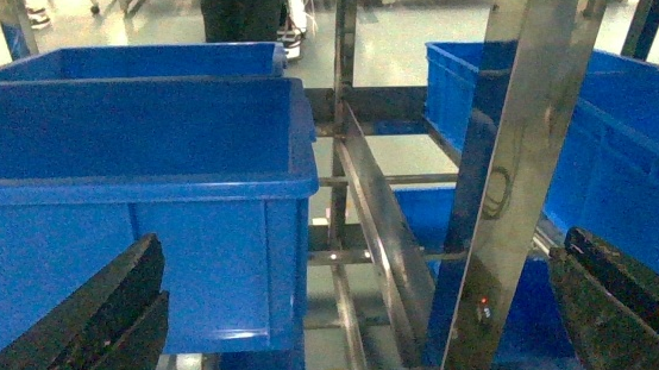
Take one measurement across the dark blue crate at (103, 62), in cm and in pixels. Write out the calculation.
True span ≈ 48.0 cm
Edges: (6, 65), (284, 58)
Apparent span = √((284 - 6)² + (65 - 58)²) = 278 px
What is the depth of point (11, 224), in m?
0.36
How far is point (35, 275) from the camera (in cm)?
37.7
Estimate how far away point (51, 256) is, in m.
0.37
